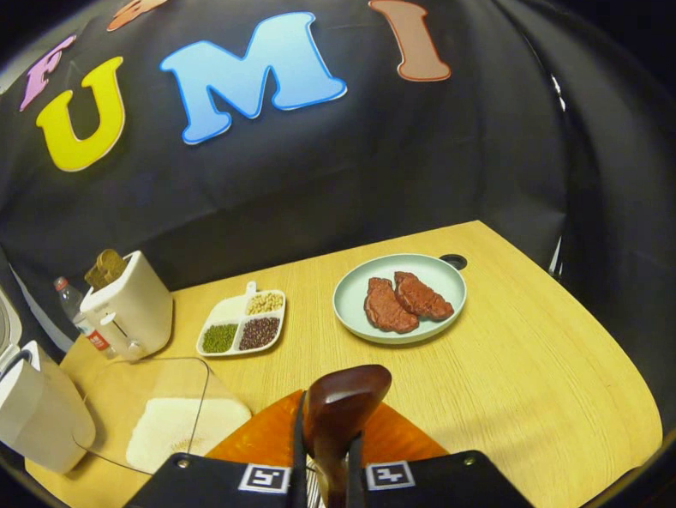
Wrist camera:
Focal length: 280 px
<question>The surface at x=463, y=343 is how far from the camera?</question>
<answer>0.302m.</answer>
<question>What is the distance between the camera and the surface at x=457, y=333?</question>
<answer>0.319m.</answer>
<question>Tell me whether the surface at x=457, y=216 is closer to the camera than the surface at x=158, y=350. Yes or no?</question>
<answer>No.</answer>
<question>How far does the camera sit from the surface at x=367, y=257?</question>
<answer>0.545m.</answer>
